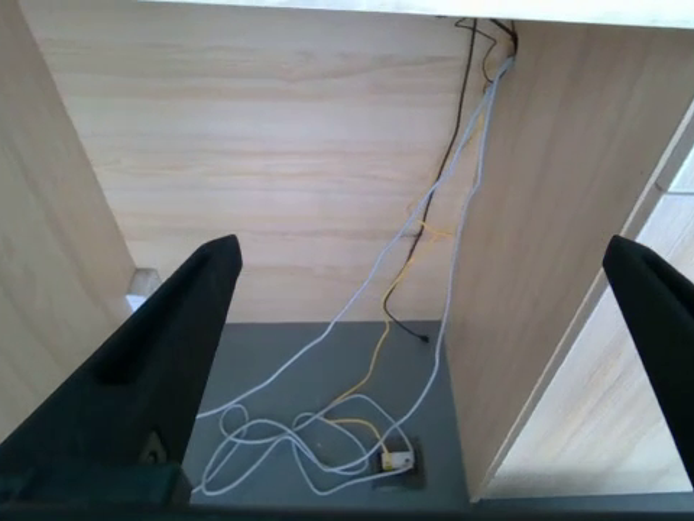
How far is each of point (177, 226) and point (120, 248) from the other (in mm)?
134

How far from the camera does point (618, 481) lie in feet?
2.992

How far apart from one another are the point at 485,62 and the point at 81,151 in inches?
31.13

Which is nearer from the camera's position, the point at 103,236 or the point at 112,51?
the point at 112,51

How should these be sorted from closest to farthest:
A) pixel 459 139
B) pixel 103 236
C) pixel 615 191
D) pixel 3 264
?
pixel 615 191 < pixel 3 264 < pixel 459 139 < pixel 103 236

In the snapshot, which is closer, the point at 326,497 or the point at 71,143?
the point at 71,143

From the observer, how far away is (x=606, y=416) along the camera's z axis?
72.8 cm

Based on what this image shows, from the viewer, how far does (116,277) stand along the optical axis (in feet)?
3.765

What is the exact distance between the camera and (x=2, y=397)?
0.863 metres

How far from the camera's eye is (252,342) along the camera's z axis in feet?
4.460

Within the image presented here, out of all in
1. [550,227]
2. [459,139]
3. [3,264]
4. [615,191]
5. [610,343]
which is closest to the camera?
[615,191]

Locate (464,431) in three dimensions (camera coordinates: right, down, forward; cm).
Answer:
(28.0, 40.6, 111.8)

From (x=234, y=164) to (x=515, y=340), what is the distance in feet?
2.164

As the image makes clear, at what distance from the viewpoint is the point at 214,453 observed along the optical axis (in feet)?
3.865

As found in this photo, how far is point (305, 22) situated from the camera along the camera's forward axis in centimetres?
84.9

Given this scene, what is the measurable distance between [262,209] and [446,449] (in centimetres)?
71.4

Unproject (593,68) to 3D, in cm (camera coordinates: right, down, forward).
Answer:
(29.8, -23.1, 56.7)

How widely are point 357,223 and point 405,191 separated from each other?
141 millimetres

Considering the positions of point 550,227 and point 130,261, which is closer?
point 550,227

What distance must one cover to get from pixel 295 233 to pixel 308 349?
0.347 metres

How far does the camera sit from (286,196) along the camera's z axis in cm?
109.5

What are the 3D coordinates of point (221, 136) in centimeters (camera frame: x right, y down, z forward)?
(-24.3, -24.3, 99.8)

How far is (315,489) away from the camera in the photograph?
3.645ft
